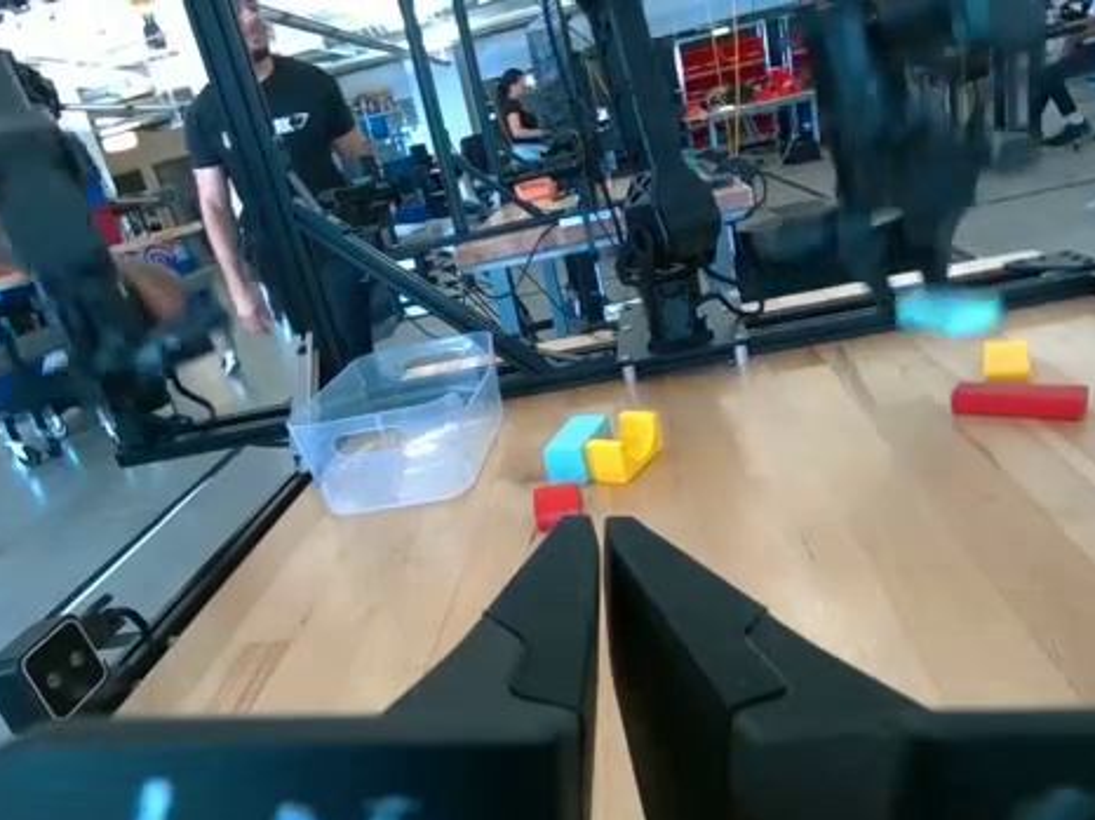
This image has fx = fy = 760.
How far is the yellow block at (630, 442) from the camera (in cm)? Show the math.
Real size ≈ 6.6 cm
Edge pixels: (592, 476), (658, 419)
Apparent size = √((658 − 592)² + (476 − 419)²) = 87 px
Distance from the camera = focal length × real size ÷ apparent size = 760 × 6.6 ÷ 87 = 57.7 cm
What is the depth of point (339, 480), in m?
0.583
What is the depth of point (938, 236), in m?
0.505
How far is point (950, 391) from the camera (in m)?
0.559
